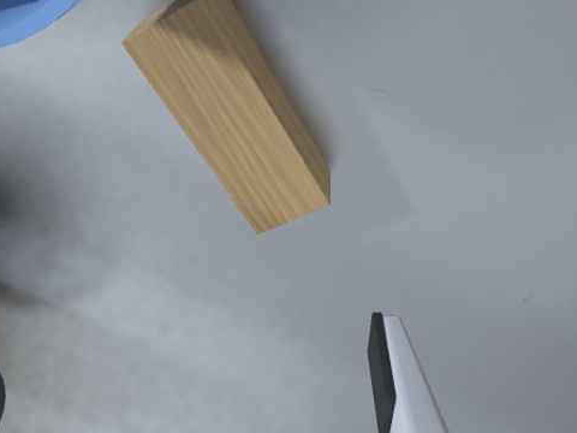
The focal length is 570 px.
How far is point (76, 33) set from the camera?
0.661ft

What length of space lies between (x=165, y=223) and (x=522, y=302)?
165 millimetres

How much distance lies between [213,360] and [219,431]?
0.061m

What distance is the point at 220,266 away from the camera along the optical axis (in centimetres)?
25.9

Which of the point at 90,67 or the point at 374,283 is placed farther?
the point at 374,283

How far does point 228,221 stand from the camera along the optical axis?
0.244 metres

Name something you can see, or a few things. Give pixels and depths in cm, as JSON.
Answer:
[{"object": "block", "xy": [232, 110], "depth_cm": 18.8}]

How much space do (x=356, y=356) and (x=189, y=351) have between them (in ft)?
0.279

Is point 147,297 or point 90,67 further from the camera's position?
point 147,297

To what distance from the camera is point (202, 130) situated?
19.3cm

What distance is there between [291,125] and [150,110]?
5.6cm

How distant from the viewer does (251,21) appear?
195 mm

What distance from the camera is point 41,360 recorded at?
0.996 ft

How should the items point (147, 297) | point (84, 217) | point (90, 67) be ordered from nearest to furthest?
point (90, 67), point (84, 217), point (147, 297)

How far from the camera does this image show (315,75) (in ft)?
0.671

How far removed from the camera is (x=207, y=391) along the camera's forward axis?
310 mm

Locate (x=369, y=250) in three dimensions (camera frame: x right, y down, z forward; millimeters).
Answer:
(35, 15, 248)

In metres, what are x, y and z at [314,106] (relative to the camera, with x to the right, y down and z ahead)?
(0.010, -0.041, 0.212)
